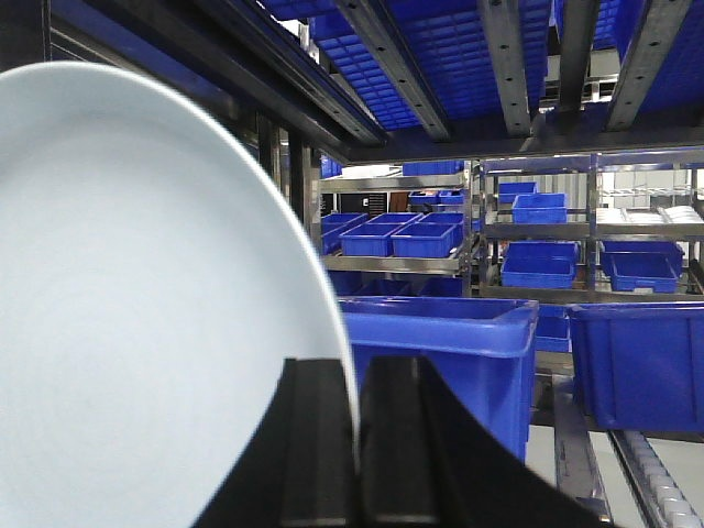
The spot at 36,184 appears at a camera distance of 0.160 metres.
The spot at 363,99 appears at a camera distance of 0.910 metres.
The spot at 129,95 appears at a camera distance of 0.140 metres.
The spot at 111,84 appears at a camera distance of 0.139 metres.
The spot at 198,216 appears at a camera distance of 0.152 metres.
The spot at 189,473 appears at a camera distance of 0.157 metres.
